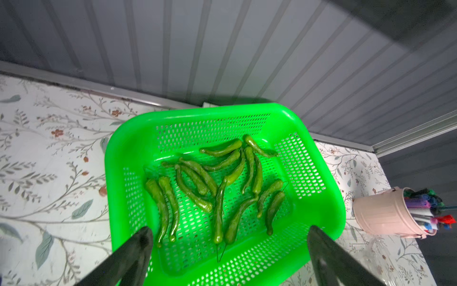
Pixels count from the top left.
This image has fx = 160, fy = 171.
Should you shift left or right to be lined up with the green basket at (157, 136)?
Left, no doubt.

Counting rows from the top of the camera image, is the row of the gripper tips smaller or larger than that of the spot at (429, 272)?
The row number is smaller for the gripper tips.

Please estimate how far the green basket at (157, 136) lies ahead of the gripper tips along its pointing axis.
It's 0.184 metres.

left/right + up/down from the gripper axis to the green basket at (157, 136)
Move the gripper 0.118 metres left and 0.025 metres down.

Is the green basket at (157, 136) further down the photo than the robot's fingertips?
No.

